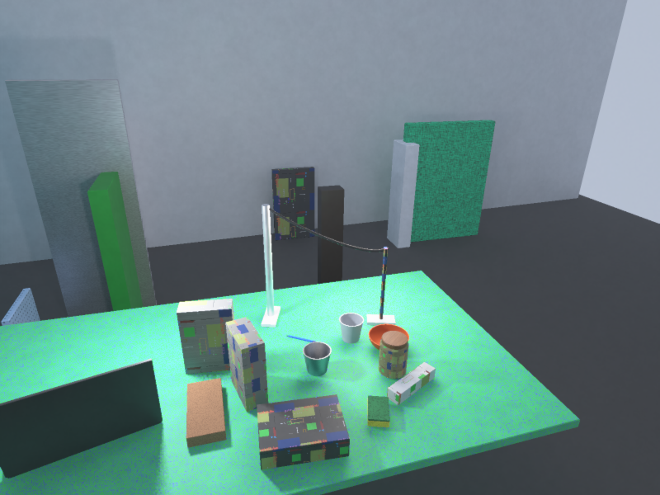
What is the true 3D distance from the box at pixel (247, 362) to the surface at (8, 444)? [m] Number only.
=> 0.56
I need to know: is the box at pixel (247, 362) nearer the camera than the cup at pixel (317, 352) is?
=> yes
Compared with the surface at (429, 395), is the surface at (282, 429) closer to the camera?
=> yes
Give the depth of the surface at (563, 412) relative to the camera. [m] Number only.
=> 1.25
